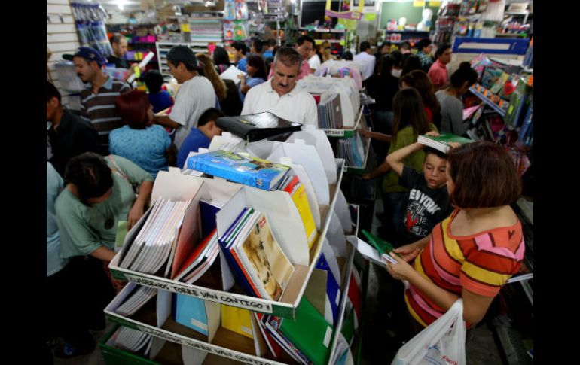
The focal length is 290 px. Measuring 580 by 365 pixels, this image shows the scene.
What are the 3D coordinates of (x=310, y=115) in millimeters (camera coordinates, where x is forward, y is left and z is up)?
(2758, -194, 629)

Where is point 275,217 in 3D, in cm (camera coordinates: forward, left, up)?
(123, 6, -15)

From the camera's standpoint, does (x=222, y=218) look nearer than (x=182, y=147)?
Yes

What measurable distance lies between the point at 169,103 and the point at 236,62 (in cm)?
269

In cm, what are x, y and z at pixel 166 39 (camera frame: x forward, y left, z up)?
(863, 364, 420)

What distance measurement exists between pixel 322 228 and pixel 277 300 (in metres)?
0.48

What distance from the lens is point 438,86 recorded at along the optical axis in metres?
5.73

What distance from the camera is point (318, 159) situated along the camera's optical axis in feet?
4.98

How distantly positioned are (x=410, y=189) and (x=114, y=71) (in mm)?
4165

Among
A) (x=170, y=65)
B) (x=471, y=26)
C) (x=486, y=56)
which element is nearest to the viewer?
(x=170, y=65)

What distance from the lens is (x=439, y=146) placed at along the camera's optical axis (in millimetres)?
1825

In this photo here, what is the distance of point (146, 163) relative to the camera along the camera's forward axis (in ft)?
8.93

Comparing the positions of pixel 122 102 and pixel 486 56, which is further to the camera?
pixel 486 56

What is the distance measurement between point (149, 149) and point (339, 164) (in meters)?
1.73

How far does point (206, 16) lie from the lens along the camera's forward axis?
25.4 feet

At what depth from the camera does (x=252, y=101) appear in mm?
2967

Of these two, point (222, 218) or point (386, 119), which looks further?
point (386, 119)

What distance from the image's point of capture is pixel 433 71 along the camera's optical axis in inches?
229

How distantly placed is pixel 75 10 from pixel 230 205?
17.3 feet

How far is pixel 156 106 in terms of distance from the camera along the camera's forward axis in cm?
434

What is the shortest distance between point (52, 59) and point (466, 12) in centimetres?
829

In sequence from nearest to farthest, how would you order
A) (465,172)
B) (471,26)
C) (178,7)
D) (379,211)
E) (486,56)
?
1. (465,172)
2. (379,211)
3. (486,56)
4. (471,26)
5. (178,7)

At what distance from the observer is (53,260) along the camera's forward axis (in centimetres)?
203
